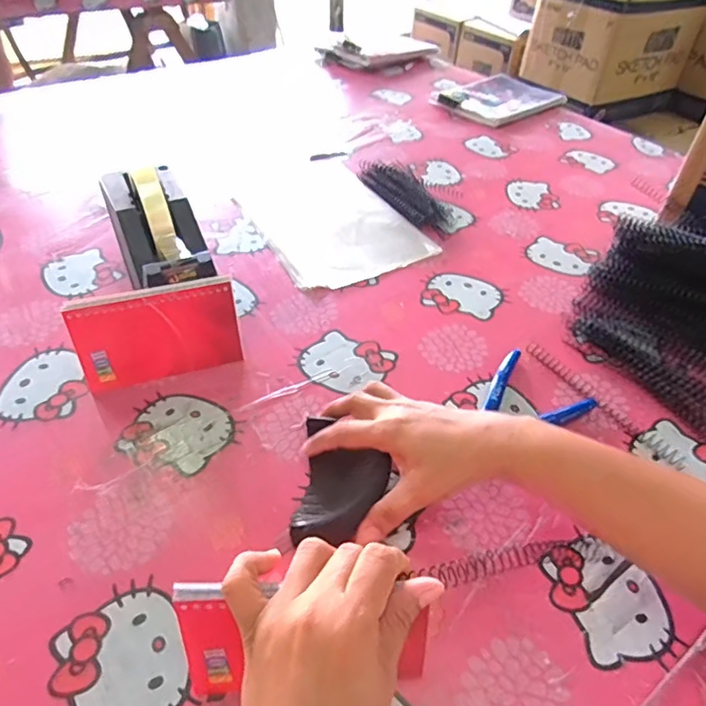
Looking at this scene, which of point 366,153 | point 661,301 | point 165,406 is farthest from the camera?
point 366,153

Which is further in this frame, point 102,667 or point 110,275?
point 110,275

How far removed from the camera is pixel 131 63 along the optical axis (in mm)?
1961

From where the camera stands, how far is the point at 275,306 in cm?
53.9

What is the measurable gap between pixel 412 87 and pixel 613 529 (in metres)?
0.958

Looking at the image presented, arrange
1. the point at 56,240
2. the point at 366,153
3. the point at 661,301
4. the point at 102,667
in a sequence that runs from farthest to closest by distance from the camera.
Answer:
1. the point at 366,153
2. the point at 56,240
3. the point at 661,301
4. the point at 102,667

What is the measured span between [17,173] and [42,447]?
1.623ft

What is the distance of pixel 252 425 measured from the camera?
43.4cm

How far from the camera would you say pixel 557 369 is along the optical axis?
489 mm

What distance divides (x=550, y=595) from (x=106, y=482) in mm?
323

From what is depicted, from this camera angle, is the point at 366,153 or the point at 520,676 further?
the point at 366,153

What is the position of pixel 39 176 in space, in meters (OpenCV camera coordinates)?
(-0.427, -0.240, 0.715)

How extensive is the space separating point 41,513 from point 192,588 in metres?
0.176

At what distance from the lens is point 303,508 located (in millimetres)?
373

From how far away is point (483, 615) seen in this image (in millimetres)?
339

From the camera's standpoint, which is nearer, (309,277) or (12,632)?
(12,632)

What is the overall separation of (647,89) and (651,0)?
421mm

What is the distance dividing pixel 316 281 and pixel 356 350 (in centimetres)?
11.4

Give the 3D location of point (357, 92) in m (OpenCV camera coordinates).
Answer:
(0.008, -0.503, 1.014)

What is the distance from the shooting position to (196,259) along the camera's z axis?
1.425 feet

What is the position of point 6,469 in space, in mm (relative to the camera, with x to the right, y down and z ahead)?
(-260, 87, 394)

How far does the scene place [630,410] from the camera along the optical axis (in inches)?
18.12

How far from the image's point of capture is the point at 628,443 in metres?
0.437
